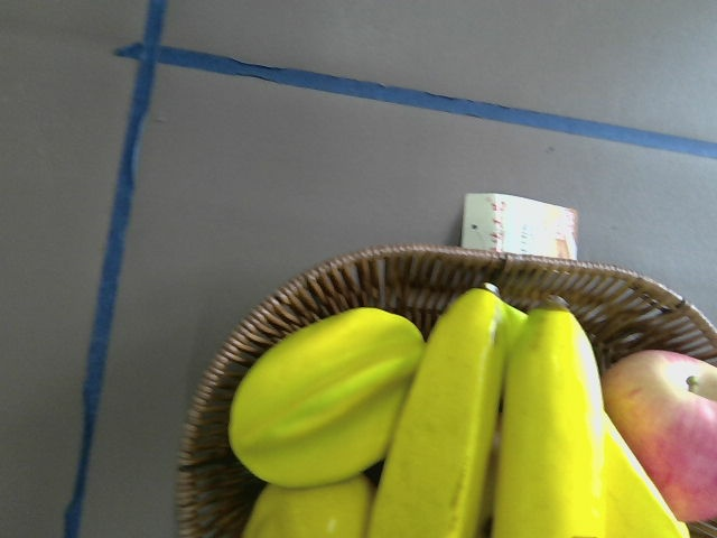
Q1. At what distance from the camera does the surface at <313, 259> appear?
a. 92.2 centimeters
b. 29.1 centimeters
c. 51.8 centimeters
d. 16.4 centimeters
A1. b

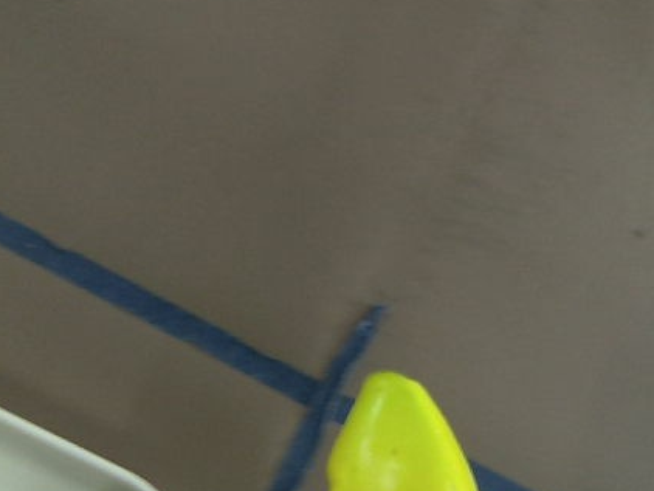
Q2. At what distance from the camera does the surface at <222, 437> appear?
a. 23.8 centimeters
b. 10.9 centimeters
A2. a

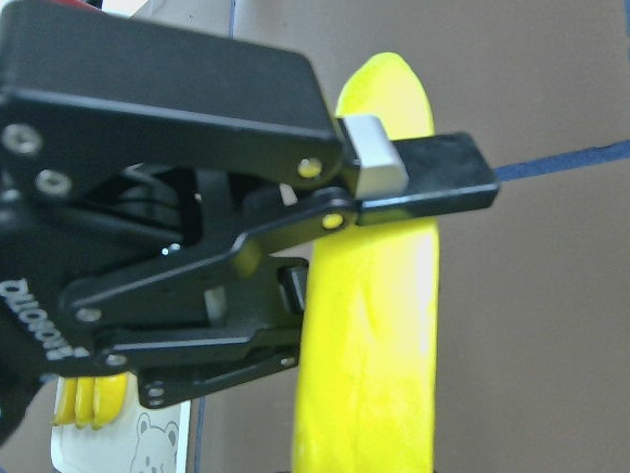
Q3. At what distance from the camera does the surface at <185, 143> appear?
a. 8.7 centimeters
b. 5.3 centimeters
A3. a

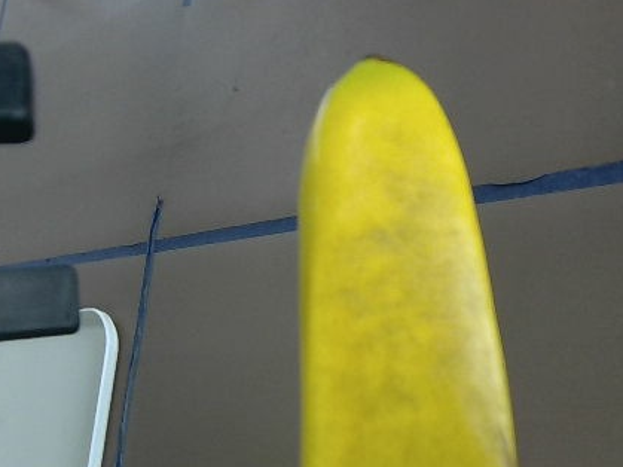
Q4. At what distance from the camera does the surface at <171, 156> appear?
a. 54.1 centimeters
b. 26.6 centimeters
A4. a

